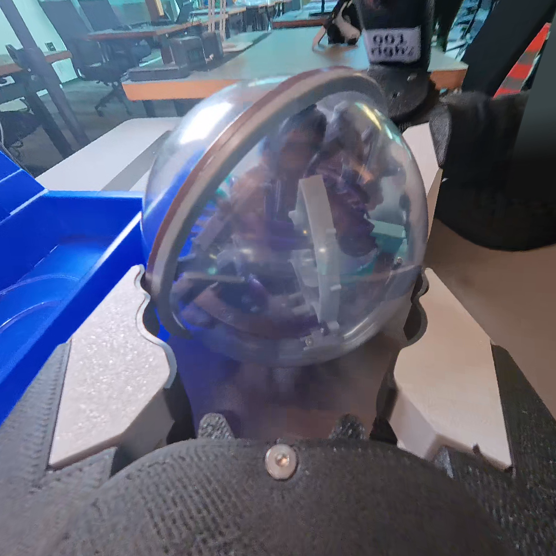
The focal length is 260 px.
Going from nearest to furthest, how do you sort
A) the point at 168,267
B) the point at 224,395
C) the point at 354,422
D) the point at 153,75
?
the point at 354,422 → the point at 168,267 → the point at 224,395 → the point at 153,75

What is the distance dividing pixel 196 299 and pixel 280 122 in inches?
2.89

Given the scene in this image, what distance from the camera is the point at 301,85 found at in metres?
0.091

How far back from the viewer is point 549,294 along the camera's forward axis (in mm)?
219

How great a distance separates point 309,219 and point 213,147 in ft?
0.137

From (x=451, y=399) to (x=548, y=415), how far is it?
21mm

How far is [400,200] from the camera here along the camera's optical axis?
0.368 ft

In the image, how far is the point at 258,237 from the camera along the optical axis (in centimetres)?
10.2

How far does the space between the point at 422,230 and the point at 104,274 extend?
154 mm

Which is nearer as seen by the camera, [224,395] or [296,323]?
[296,323]

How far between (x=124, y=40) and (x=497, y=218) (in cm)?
352.2

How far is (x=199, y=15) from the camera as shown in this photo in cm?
373.2

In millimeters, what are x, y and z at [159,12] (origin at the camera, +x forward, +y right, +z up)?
(4088, -1807, 4034)

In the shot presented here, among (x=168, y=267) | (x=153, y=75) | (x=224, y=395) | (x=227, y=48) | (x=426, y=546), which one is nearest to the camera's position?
(x=426, y=546)

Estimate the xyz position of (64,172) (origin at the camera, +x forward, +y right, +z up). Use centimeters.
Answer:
(46.5, -37.0, 18.3)

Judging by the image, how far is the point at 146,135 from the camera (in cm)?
56.7

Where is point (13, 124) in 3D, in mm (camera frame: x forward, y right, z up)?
(1664, -1631, 946)

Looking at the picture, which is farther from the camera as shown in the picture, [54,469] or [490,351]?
[490,351]

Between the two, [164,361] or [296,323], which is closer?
[164,361]

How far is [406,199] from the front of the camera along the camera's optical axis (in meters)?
0.113

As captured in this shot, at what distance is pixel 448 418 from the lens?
6.0 cm

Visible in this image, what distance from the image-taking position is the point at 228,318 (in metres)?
0.112

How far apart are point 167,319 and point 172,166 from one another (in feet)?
0.204
